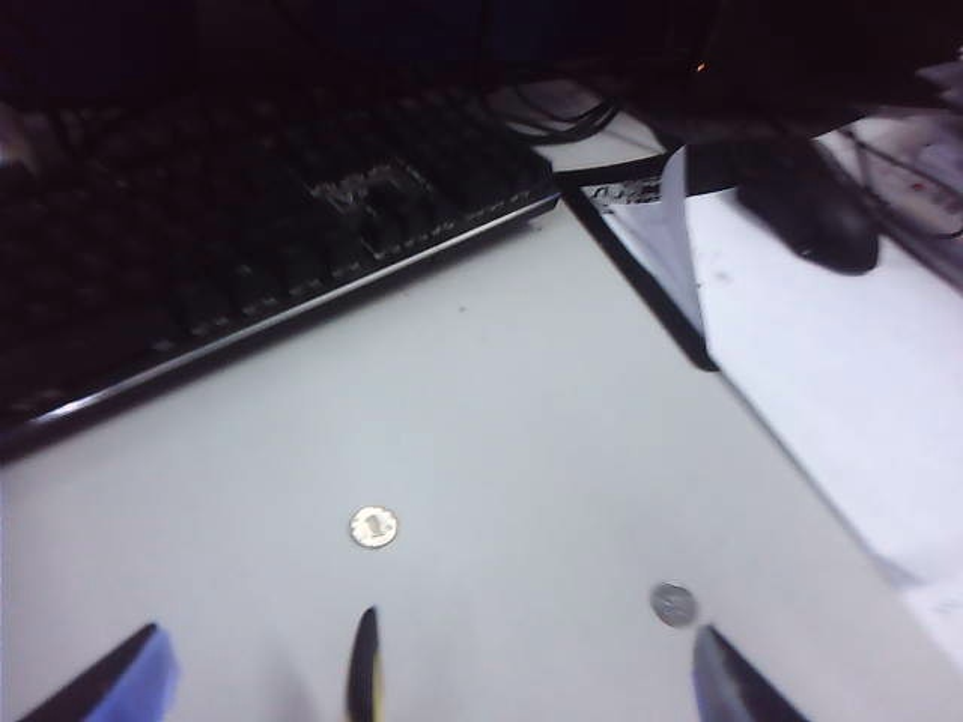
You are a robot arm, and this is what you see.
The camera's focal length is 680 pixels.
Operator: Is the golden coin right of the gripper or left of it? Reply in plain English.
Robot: Left, that's it.
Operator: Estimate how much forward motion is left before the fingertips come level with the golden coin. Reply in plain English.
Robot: About 14.2 centimeters, forward only.
